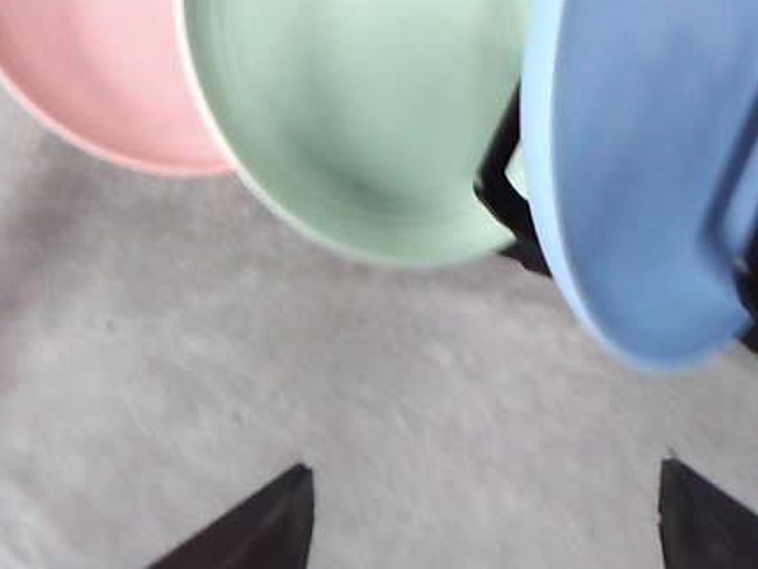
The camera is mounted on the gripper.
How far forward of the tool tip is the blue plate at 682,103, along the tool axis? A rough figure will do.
20 centimetres
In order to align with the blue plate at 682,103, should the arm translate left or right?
right
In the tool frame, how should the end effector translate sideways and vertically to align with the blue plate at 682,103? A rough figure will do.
8 centimetres to the right / 3 centimetres up
